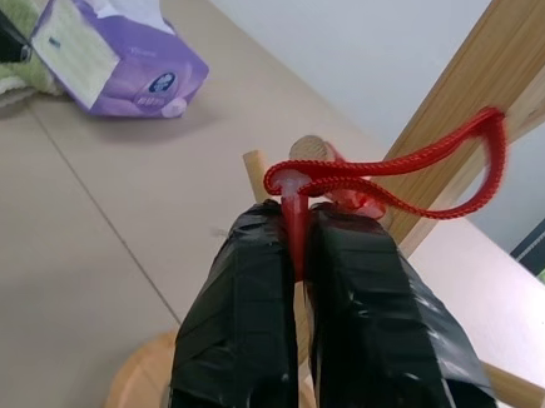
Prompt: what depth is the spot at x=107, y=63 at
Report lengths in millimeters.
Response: I'd say 351 mm.

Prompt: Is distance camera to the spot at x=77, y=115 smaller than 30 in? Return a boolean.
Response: true

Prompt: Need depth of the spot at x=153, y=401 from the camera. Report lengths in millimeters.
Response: Depth: 252 mm.

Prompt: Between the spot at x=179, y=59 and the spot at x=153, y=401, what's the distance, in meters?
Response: It comes to 0.266 m.

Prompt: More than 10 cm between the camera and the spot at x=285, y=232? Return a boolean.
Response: false

